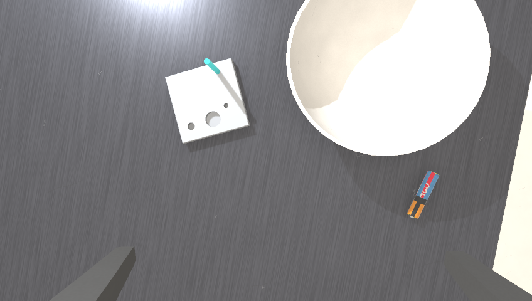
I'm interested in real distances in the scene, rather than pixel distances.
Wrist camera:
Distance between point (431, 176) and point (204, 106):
21.6 centimetres
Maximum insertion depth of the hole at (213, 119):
0.5 centimetres
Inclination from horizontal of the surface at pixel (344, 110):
38°
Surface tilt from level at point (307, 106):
69°
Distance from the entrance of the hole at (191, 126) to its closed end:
0.6 centimetres
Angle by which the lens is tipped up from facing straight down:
5°
